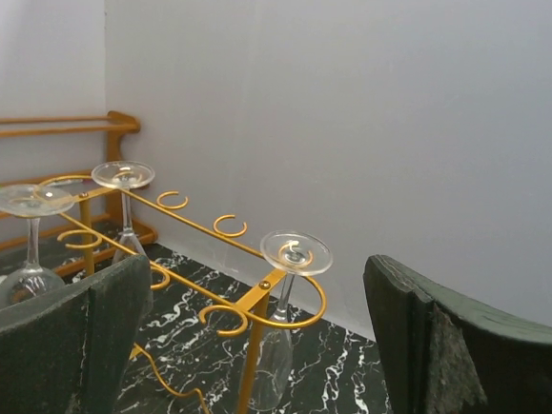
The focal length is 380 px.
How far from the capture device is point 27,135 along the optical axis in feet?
2.479

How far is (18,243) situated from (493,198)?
948 millimetres

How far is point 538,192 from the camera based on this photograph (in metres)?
0.608

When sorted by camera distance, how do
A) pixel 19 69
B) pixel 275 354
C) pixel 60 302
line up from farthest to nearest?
pixel 19 69
pixel 275 354
pixel 60 302

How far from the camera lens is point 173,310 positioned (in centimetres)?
74.2

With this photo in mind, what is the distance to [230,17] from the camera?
2.480 ft

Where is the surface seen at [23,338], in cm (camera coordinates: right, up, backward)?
(-4.9, -2.6, -7.2)

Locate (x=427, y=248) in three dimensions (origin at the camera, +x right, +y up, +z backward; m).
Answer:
(0.288, -0.080, -0.707)

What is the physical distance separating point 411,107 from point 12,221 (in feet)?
2.705

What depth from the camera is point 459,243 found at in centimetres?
68.1

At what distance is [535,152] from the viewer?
0.597 m

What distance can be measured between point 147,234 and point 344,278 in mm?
510

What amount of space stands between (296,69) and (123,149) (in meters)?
0.504

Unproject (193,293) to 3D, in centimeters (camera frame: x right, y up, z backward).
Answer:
(-17.8, -18.6, -80.1)

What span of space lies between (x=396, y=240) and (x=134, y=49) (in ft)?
2.348

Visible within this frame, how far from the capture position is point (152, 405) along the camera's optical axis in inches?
21.37

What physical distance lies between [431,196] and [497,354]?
2.184 feet

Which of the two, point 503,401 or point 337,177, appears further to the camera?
point 337,177

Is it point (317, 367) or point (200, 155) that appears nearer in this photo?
point (317, 367)

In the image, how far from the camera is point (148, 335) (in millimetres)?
669

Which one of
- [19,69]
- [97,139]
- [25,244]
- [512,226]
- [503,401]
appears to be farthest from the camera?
[97,139]

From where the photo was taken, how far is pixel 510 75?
587 millimetres

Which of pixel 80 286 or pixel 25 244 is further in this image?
pixel 25 244
